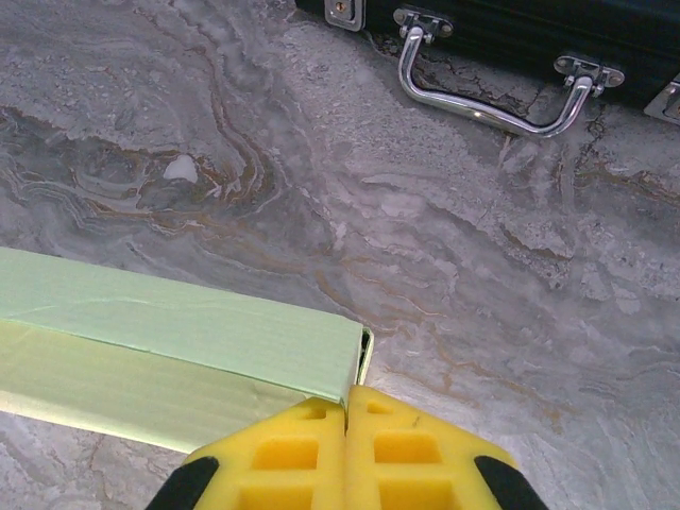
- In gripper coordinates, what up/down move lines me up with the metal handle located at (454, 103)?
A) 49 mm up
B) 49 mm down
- A
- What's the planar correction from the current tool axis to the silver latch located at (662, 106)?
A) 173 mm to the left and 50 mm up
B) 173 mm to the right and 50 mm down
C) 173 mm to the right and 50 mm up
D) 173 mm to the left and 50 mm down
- C
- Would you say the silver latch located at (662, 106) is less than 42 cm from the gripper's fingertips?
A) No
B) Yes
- B
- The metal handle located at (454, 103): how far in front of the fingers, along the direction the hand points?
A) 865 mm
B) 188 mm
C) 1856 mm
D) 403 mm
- B
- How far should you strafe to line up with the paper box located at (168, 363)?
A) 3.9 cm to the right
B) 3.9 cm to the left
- B
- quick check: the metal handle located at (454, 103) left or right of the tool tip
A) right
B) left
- A
